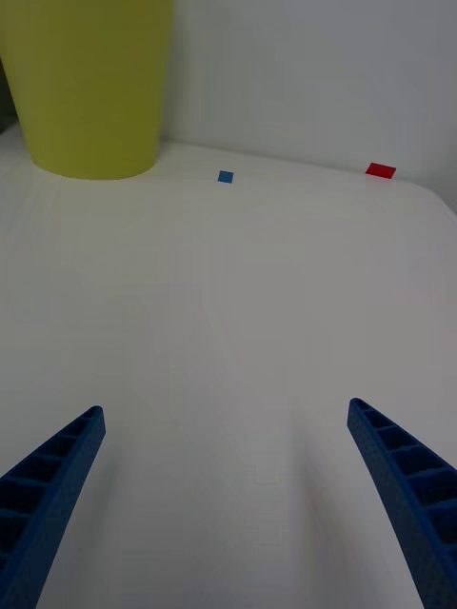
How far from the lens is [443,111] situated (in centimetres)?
53.7

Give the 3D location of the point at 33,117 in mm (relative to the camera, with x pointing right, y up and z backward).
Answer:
(-203, 202, -393)

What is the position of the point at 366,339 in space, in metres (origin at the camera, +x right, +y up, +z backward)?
(0.112, -0.025, -0.296)

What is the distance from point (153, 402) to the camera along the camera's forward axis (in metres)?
0.224

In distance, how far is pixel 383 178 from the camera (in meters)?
0.598

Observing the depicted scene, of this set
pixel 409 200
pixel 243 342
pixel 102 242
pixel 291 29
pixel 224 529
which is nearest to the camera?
pixel 224 529

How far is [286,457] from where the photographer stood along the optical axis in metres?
0.209

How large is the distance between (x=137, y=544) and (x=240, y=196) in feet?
1.269

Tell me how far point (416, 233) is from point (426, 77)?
234 millimetres

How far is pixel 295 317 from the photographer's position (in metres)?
0.303

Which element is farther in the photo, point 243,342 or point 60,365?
point 243,342

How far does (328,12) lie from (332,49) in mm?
39

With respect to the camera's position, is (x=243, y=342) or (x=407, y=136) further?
(x=407, y=136)

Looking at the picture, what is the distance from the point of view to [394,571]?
17.4 cm

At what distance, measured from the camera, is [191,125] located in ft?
1.835

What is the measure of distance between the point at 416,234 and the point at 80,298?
397 mm

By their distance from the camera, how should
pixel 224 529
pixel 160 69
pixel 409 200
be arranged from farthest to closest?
pixel 409 200, pixel 160 69, pixel 224 529

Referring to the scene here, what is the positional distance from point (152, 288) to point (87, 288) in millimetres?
50

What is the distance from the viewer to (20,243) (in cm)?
32.3

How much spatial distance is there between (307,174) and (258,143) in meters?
0.092

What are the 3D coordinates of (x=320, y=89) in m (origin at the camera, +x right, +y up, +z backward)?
(0.135, 0.308, -0.524)

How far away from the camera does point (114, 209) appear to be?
39.0 cm

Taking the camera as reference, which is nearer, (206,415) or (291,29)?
(206,415)
